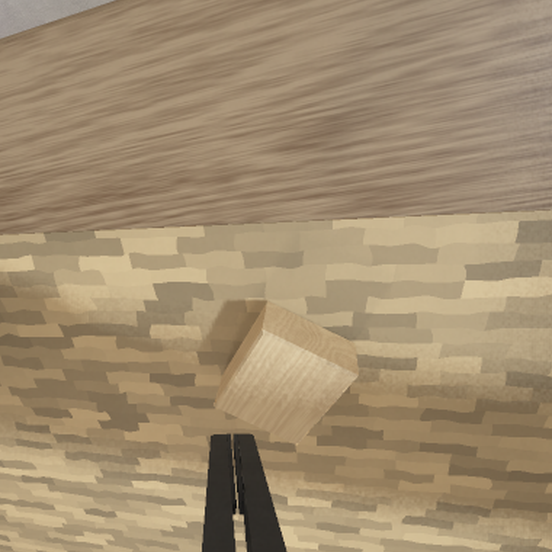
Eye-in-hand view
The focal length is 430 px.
From the fingertips, how far forward (along the gripper axis) is the block in inches? Return JSON.
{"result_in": 1.1}

Tell me the horizontal and vertical moves to align the end effector with the block. Report lengths in inches. Return JSON. Positive means right and down.
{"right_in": 1.0, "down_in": -0.5}

move needed by the fingertips to reach the surface at (496, 467), gripper frame
Report lengths in inches. Return JSON. Count right and down and forward as positive.
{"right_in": 5.6, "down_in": 2.1, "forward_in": 1.3}

How far should the fingers shift up or down, in the wrist frame, to be in line with the surface at (417, 19) in inches? Return JSON. Use signs: + is down.
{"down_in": -5.6}

How far away from the viewer does the surface at (417, 19) sit in inches? Return JSON.
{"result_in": 5.4}

